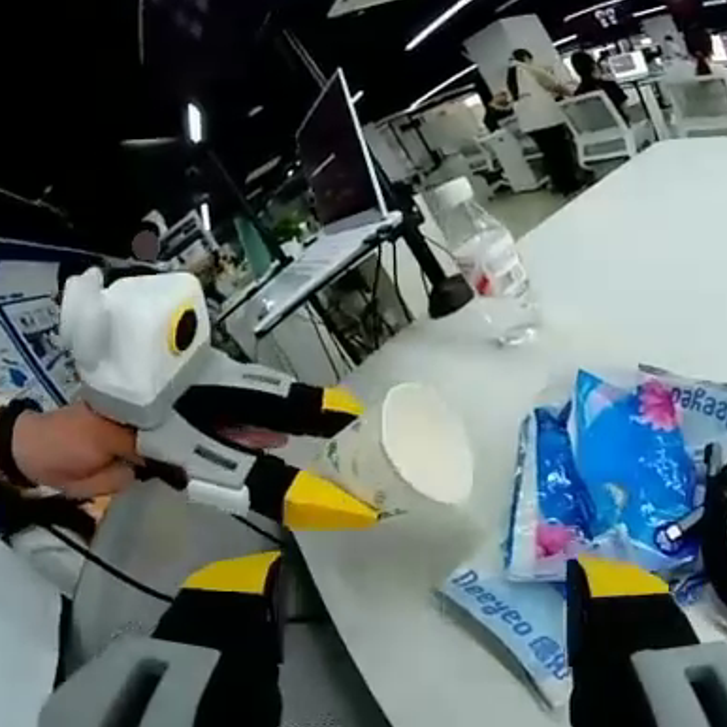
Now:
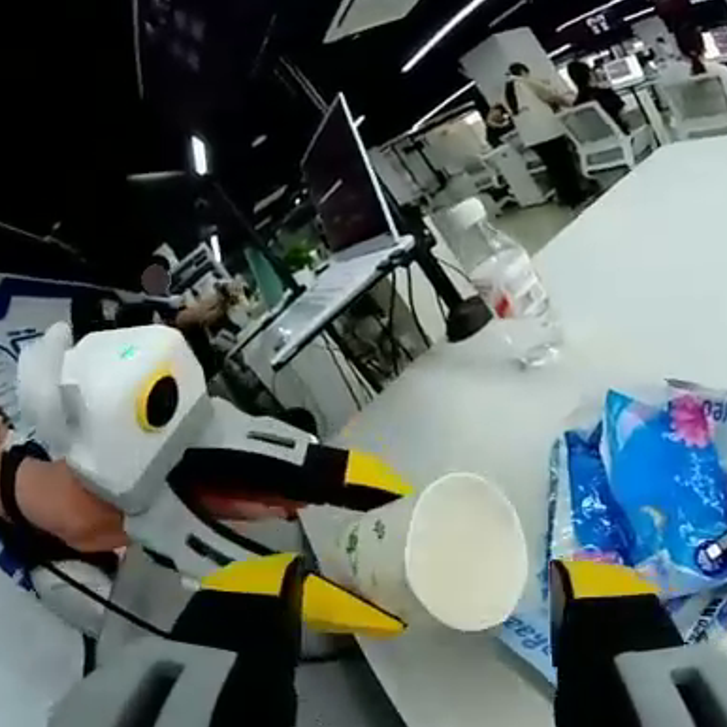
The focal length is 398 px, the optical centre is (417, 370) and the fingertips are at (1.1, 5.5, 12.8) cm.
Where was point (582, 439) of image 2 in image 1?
[552, 416]
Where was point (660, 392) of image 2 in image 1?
[630, 376]
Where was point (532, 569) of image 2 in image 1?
[493, 537]
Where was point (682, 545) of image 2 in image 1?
[642, 524]
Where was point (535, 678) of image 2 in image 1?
[494, 645]
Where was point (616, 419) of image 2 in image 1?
[585, 398]
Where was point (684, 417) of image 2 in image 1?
[652, 401]
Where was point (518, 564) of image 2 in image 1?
[474, 518]
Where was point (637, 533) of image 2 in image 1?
[597, 508]
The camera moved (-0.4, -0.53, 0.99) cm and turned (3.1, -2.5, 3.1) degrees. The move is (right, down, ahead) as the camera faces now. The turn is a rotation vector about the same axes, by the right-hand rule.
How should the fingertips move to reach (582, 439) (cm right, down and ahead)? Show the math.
Match in image 1: (552, 416)
Lens distortion: small
Without the rotation = (552, 416) rotated by (-3.1, 2.5, -3.1) degrees = (576, 431)
Disparity in y = 431 - 439 = -8 px, too small to triangulate
Estimated depth ≈ 25.1 cm
Right of the camera ≈ 11.2 cm
Down from the camera ≈ 4.7 cm
Offset = (right, down, depth) - fingertips = (11.2, 4.7, 25.1) - (1.1, 5.5, 12.8) = (10.1, -0.8, 12.3) cm
Would the fingertips close on that exact spot? no
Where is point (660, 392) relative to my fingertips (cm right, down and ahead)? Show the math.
Match in image 1: (630, 376)
Lens distortion: too large to triangulate
Estimated depth ≈ 22.7 cm
Right of the camera ≈ 16.0 cm
Down from the camera ≈ 1.4 cm
Offset = (right, down, depth) - fingertips = (16.0, 1.4, 22.7) - (1.1, 5.5, 12.8) = (14.9, -4.1, 9.9) cm
Would the fingertips close on that exact spot? no
